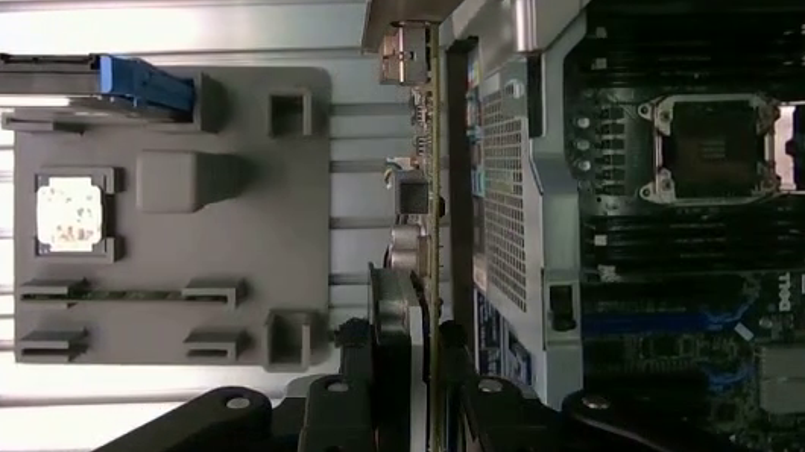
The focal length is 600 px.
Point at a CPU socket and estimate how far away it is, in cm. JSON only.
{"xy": [713, 138], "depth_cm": 40.4}
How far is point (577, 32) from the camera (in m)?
0.269
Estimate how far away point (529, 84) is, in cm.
26.9
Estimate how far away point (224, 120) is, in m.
0.415
